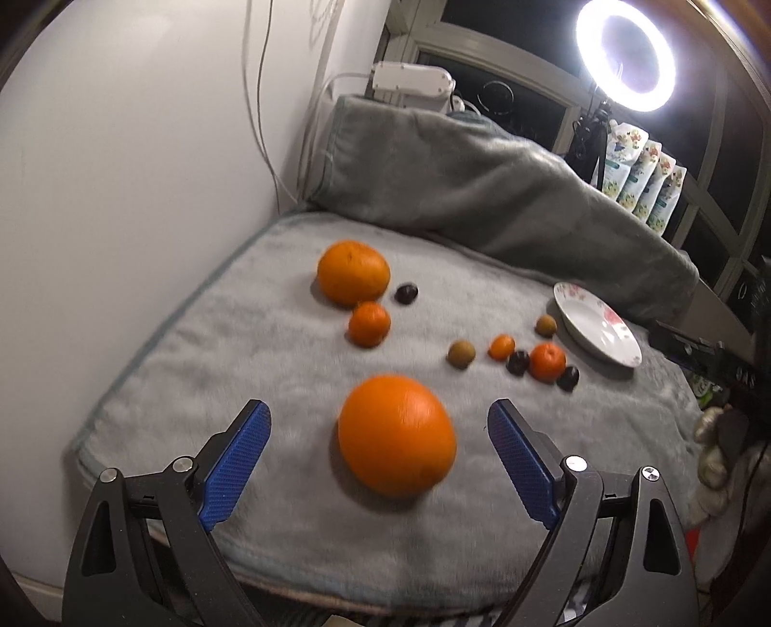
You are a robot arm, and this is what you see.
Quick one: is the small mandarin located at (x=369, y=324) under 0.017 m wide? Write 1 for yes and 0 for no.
0
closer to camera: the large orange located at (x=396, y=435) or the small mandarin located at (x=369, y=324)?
large orange
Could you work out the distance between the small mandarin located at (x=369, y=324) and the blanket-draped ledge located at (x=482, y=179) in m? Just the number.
0.299
